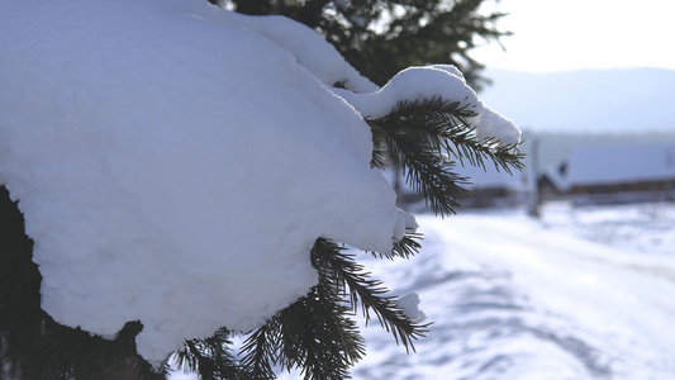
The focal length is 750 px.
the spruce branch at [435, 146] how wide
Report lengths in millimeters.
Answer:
About 106 mm.
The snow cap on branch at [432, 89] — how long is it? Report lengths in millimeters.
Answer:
About 196 mm.
